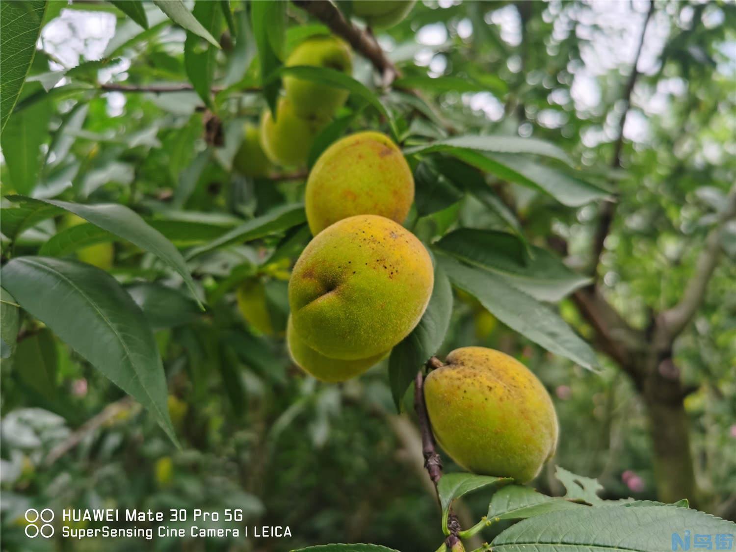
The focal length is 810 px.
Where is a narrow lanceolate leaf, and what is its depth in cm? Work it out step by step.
Position in the image: (125, 231)
Opposite edges: (10, 196), (196, 288)
Apparent span = sqrt((196 - 10)**2 + (288 - 196)**2) = 208 px
Real span ~ 7.6 cm
Distance = focal length * real span / apparent span = 810 * 7.6 / 208 = 29.6 cm
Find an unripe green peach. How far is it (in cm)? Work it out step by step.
Position in the image: (359, 287)
Opposite edges: (304, 340), (413, 235)
Apparent span = sqrt((413 - 304)**2 + (340 - 235)**2) = 151 px
Real span ~ 5.3 cm
Distance = focal length * real span / apparent span = 810 * 5.3 / 151 = 28.4 cm
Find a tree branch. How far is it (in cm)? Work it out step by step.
Position in the image: (431, 447)
Opposite edges: (419, 371), (451, 546)
Apparent span = sqrt((451 - 419)**2 + (546 - 371)**2) = 178 px
Real span ~ 6.5 cm
Distance = focal length * real span / apparent span = 810 * 6.5 / 178 = 29.6 cm
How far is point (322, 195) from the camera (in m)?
0.320
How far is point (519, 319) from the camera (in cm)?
32.3
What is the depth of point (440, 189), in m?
0.368
